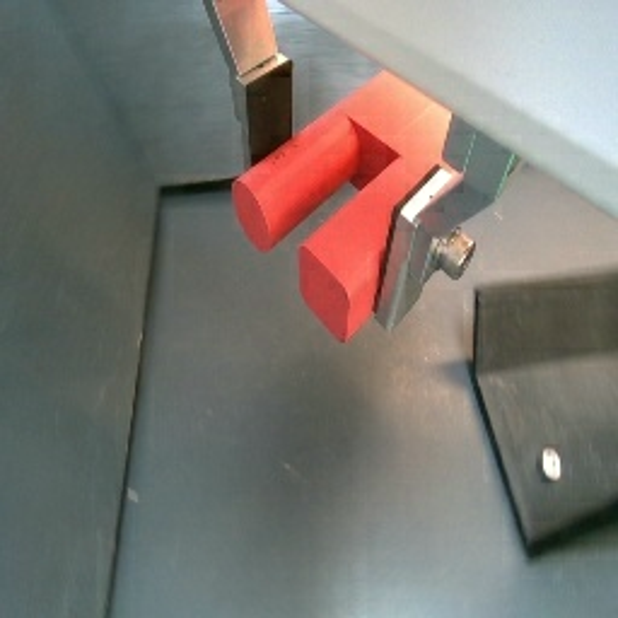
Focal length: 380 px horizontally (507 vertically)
(1) camera to point x=175, y=245 distance pls
Give it in metres.
Solution: roughly 0.282 m
(2) Checking: how far is point x=18, y=59 from my camera right now? Give it in metres.
Solution: roughly 0.233 m
(3) I need the actual distance from point x=175, y=245 to point x=18, y=59, not the on-screen one. Give it in metres.
Solution: roughly 0.125 m
(4) I'm trying to figure out how much farther back point x=237, y=464 is than point x=247, y=35. Any idea? Give it in metres.
Solution: roughly 0.070 m
(5) Depth-wise, how much farther is point x=172, y=179 than point x=392, y=54? Give it in metres.
Solution: roughly 0.227 m
(6) Give me the direct distance from point x=247, y=35 to point x=237, y=464. Give it in metres.
Solution: roughly 0.160 m
(7) Please report the distance between the lens and point x=430, y=592. Give it in metres.
Solution: roughly 0.185 m
(8) Distance between point x=430, y=592 and point x=392, y=54 please
Give it in metres.
Solution: roughly 0.187 m
